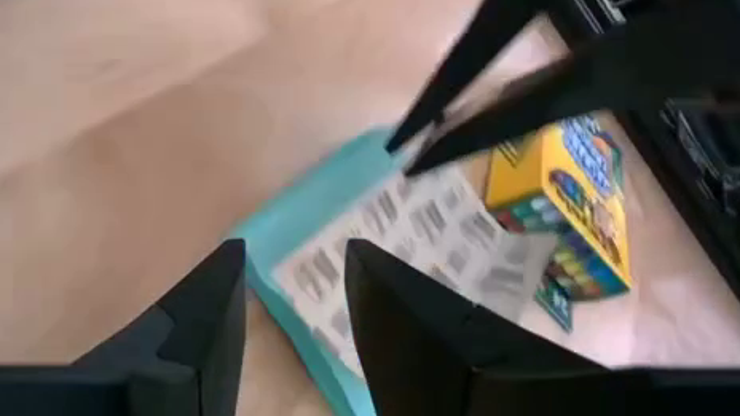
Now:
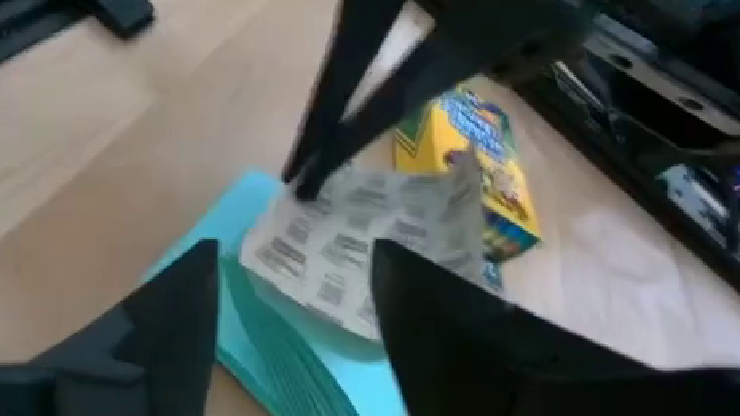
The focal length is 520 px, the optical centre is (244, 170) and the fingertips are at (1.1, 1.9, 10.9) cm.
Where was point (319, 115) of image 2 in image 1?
[432, 95]
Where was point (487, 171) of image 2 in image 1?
[589, 201]
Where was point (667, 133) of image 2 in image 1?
out of view
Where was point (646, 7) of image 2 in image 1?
out of view
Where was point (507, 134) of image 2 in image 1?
[618, 171]
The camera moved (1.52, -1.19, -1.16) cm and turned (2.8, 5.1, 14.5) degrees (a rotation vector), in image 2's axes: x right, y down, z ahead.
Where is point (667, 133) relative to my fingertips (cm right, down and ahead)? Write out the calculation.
In image 1: out of view, so can't triangulate
Depth by eye ≈ 15.3 cm
Right of the camera ≈ 12.6 cm
Down from the camera ≈ -1.1 cm
From the fingertips = (right, down, depth) - fingertips = (12.6, -1.1, 15.3) - (1.1, 1.9, 10.9) = (11.5, -3.0, 4.4) cm
Between the fingers? no
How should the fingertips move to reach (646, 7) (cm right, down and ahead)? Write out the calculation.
In image 1: out of view, so can't triangulate
Depth by eye ≈ 12.4 cm
Right of the camera = (x - centre x) · depth / focal length = (646 - 244) · 12.4 / 520 = 9.6 cm
Down from the camera = (y - centre y) · depth / focal length = (7 - 170) · 12.4 / 520 = -3.9 cm
From the fingertips = (right, down, depth) - fingertips = (9.6, -3.9, 12.4) - (1.1, 1.9, 10.9) = (8.5, -5.8, 1.5) cm
Between the fingers? no
